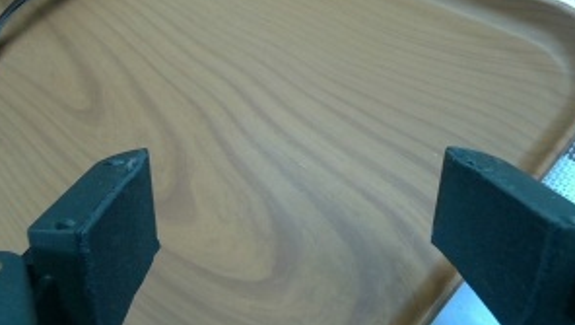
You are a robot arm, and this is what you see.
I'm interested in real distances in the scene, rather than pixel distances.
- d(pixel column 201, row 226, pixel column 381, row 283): 6.8 cm
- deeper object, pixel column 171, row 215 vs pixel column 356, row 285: pixel column 171, row 215
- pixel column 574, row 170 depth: 14.5 cm
